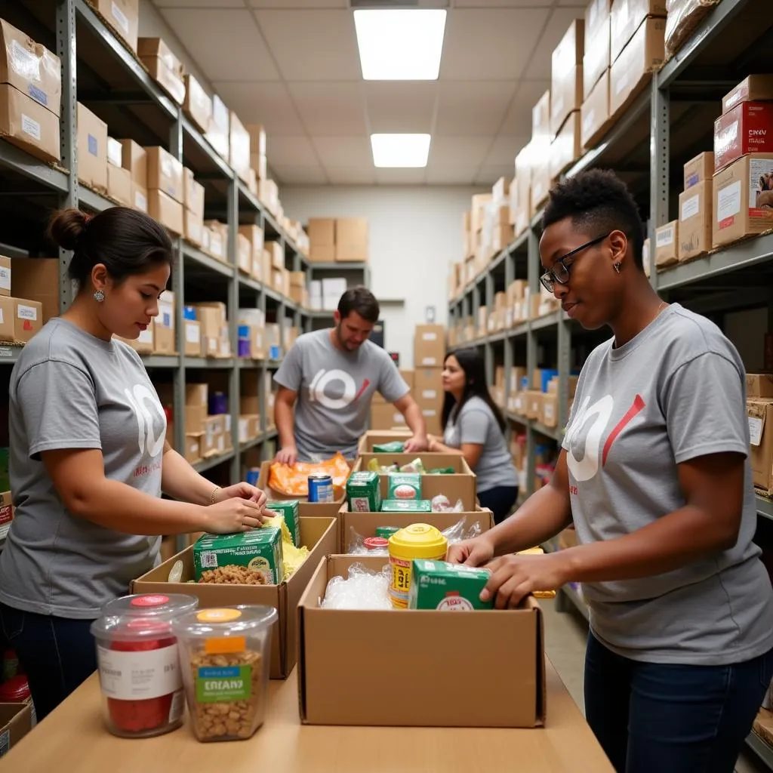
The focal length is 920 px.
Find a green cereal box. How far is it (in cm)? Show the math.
Location: (240, 557)
Endpoints: (193, 560), (281, 555)
Size in pixels = sqrt((281 - 193)^2 + (560 - 555)^2) = 88 px
Real size: about 15.5 cm
Distance from the camera = focal length * real size / size in pixels = 920 * 15.5 / 88 = 162.0 cm
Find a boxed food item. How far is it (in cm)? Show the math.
Location: (448, 586)
Endpoints: (411, 583), (492, 597)
Size in pixels = sqrt((492 - 411)^2 + (597 - 583)^2) = 82 px
Real size: about 12.8 cm
Distance from the camera = focal length * real size / size in pixels = 920 * 12.8 / 82 = 143.6 cm
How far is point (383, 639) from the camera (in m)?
1.391
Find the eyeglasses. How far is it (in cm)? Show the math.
Location: (562, 267)
Endpoints: (543, 286), (611, 231)
Size in pixels = sqrt((611 - 543)^2 + (286 - 231)^2) = 87 px
Real size: about 16.0 cm
Distance from the camera = focal length * real size / size in pixels = 920 * 16.0 / 87 = 169.2 cm
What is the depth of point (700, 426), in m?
1.437
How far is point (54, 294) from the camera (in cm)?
240.2
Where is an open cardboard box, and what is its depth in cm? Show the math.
Location: (418, 663)
Endpoints: (300, 648), (543, 676)
Size in pixels = sqrt((543 - 300)^2 + (676 - 648)^2) = 245 px
Real size: about 37.1 cm
Distance from the camera = focal length * real size / size in pixels = 920 * 37.1 / 245 = 139.3 cm
